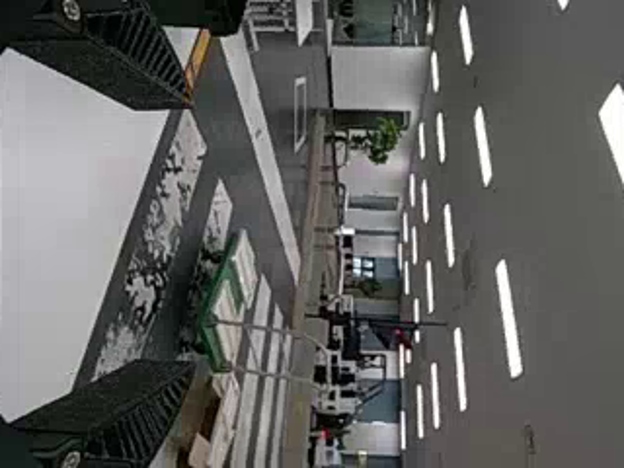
From the lens, pixel (x=318, y=445) is about 8.4 m away.
Of pixel (x=61, y=371) and pixel (x=172, y=172), the more remote from the camera is pixel (x=172, y=172).
Pixel (x=231, y=353) appears at a camera distance of 3.0 m.
Straight-line distance, pixel (x=318, y=445) to pixel (x=96, y=94): 8.9 m.
